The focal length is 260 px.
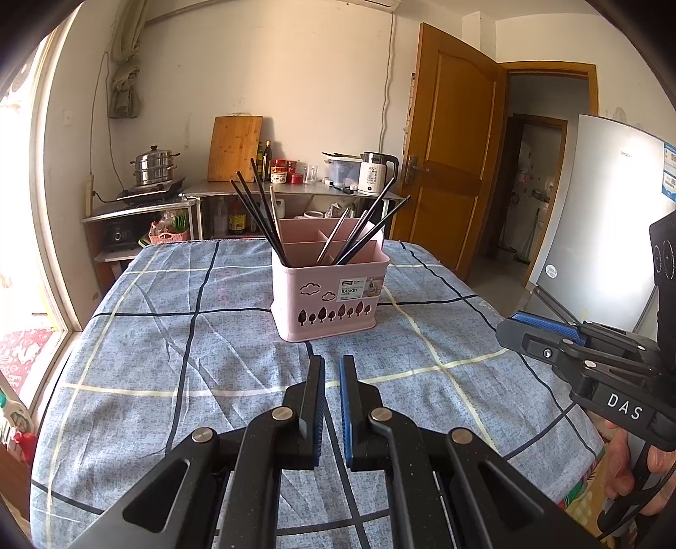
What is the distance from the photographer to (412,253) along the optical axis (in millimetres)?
661

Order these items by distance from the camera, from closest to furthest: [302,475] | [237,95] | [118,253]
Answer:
[302,475], [118,253], [237,95]

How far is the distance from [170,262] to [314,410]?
1.809 ft

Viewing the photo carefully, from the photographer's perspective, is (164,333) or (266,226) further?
(164,333)

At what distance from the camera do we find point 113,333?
284 millimetres

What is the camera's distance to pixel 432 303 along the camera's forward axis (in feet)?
1.52

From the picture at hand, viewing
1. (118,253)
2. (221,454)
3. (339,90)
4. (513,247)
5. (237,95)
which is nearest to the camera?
(221,454)

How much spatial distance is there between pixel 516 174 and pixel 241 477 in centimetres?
381.0

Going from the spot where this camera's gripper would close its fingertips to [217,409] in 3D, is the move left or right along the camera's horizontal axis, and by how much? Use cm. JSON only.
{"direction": "left", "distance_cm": 12.2}

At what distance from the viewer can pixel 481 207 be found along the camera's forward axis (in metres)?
1.63

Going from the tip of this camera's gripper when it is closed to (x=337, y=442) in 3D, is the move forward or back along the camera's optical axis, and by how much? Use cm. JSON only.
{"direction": "forward", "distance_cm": 9.4}

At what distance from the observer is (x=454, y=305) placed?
1.529ft

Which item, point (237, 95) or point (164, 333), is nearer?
point (164, 333)

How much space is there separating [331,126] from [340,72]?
42.0 centimetres

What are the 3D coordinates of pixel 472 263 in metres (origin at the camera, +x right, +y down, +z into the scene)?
(1.132, -0.261, 1.915)

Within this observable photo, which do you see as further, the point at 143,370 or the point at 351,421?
the point at 143,370

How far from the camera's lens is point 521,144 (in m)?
2.25

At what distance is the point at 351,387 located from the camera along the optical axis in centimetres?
9.4

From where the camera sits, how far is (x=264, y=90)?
3.947 ft

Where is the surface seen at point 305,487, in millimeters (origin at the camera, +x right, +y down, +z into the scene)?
(-25, 168, 180)

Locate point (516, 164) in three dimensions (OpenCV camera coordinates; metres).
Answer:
(2.282, -1.638, 2.352)

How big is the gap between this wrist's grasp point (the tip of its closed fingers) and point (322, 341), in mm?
219

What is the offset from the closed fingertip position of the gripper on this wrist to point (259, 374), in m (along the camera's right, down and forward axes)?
(-0.088, 0.058, 0.155)

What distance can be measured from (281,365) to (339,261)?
5.62 inches

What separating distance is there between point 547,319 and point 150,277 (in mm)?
596

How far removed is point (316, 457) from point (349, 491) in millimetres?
167

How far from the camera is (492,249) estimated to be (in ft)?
9.62
